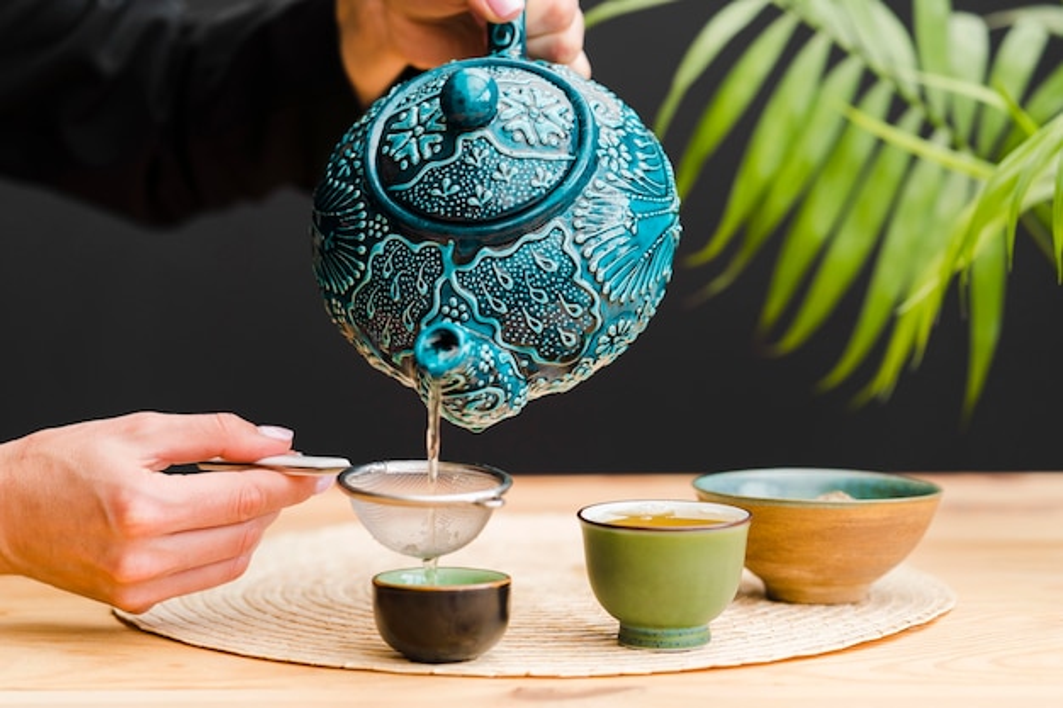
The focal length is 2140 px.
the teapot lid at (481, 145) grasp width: 10.1 cm
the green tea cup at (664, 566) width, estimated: 6.9 cm
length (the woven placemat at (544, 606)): 39.7 cm
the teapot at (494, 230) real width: 15.7 cm
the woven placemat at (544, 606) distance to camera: 103.8 cm
